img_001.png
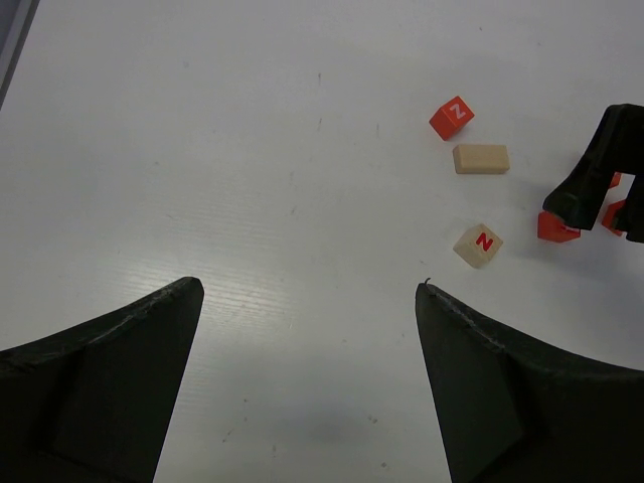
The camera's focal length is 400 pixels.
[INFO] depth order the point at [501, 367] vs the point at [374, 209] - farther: the point at [374, 209]
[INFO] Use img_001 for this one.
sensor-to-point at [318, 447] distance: 350 mm
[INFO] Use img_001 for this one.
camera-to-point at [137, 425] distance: 101 mm
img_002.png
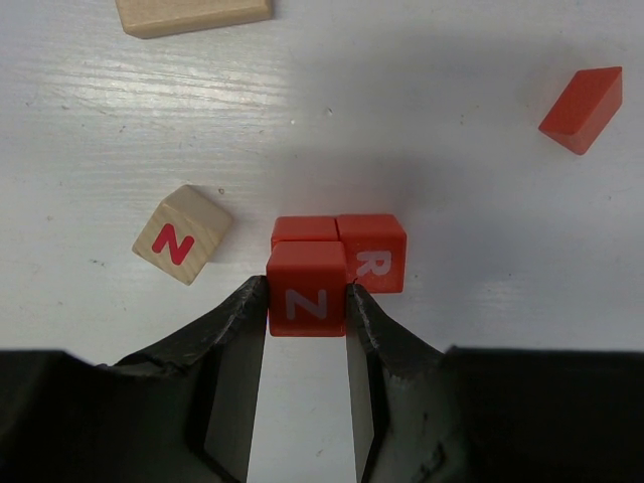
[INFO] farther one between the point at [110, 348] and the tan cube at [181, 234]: the point at [110, 348]
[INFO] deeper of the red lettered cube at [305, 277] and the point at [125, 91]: the point at [125, 91]
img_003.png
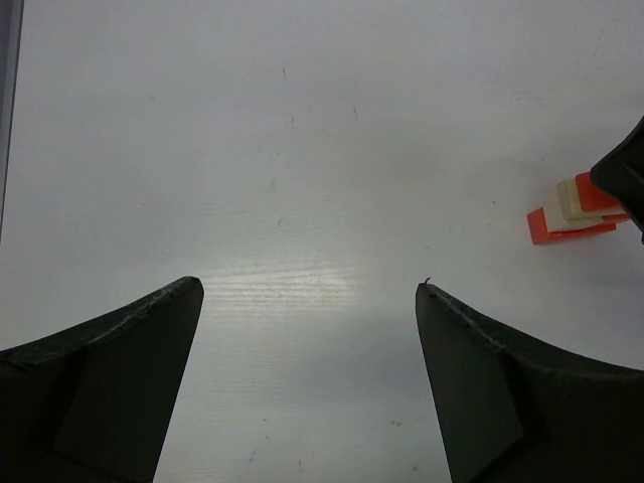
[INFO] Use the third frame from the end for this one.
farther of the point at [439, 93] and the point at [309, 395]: the point at [439, 93]
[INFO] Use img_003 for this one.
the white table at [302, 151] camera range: 395 mm
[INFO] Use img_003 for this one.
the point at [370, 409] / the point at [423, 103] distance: 298 mm
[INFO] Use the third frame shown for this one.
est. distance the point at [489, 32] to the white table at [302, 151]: 231 mm
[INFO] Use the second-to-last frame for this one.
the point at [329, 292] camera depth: 144 mm
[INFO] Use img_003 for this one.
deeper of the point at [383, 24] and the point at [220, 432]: the point at [383, 24]
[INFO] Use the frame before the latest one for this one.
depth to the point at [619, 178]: 197 mm
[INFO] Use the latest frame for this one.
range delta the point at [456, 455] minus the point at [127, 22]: -331 mm
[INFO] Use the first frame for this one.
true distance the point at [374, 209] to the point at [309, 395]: 193 mm
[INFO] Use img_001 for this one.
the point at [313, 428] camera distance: 353 mm
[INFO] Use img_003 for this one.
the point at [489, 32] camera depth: 405 mm
